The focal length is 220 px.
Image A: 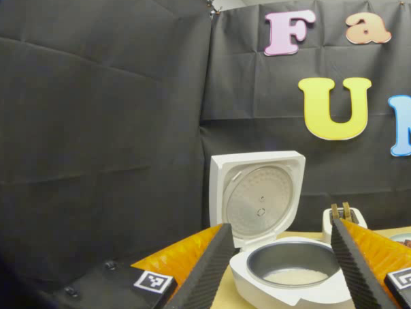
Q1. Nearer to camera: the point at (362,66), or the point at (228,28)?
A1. point at (362,66)

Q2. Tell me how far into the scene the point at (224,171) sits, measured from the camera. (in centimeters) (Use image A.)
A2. 42.8

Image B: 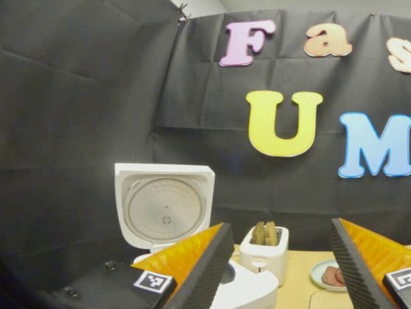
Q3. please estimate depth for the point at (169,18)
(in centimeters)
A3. 116.5

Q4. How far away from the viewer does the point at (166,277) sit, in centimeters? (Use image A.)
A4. 8.6

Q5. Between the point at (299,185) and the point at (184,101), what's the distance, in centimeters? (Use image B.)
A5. 76.3

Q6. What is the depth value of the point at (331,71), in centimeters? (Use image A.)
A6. 82.4

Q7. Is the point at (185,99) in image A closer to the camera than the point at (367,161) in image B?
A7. No.

